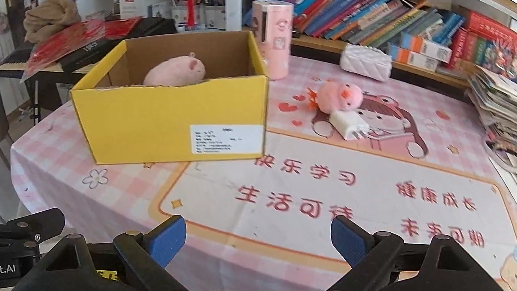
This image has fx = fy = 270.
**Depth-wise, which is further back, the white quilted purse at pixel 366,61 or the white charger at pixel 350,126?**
I think the white quilted purse.

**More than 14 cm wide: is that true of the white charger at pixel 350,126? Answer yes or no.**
No.

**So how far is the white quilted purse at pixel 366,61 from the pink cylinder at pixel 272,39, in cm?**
approx 24 cm

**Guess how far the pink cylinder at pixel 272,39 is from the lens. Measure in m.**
Maybe 0.50 m.

